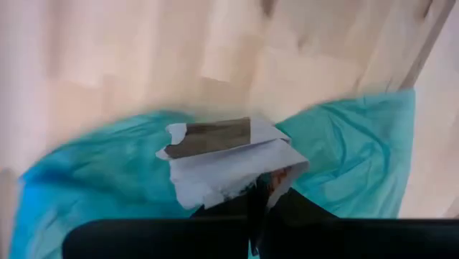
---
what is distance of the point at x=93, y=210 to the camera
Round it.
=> about 22 cm
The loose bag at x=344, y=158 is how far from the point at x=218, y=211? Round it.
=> about 18 cm
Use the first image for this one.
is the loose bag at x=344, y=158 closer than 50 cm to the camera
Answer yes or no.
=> yes
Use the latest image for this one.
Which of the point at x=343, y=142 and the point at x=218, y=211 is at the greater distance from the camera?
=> the point at x=343, y=142
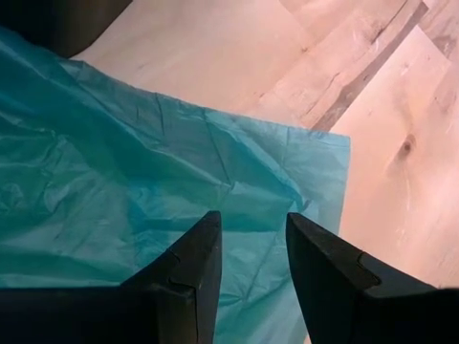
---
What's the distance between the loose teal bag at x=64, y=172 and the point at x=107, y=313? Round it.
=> about 11 cm
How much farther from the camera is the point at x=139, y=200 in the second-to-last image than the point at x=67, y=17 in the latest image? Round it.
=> 8 cm
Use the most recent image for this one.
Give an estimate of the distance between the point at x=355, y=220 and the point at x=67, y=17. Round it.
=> about 18 cm
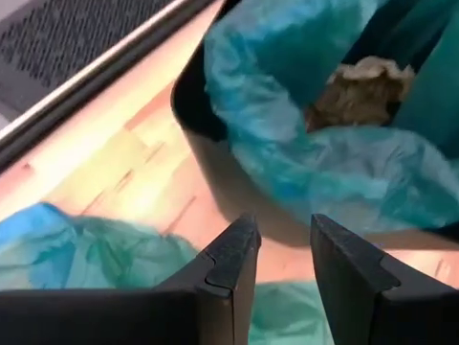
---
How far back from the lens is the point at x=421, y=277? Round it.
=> about 6 cm
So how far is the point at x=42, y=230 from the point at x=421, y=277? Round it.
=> about 33 cm
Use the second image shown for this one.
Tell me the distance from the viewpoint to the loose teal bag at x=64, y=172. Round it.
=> about 13 cm
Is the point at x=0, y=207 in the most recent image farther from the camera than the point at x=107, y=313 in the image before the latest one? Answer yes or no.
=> yes
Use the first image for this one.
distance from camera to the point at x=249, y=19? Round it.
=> about 18 cm
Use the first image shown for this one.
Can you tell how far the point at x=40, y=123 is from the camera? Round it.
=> about 21 cm
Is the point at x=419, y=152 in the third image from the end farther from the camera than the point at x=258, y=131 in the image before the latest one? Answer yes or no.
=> yes
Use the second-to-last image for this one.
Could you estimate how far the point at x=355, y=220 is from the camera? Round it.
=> about 18 cm
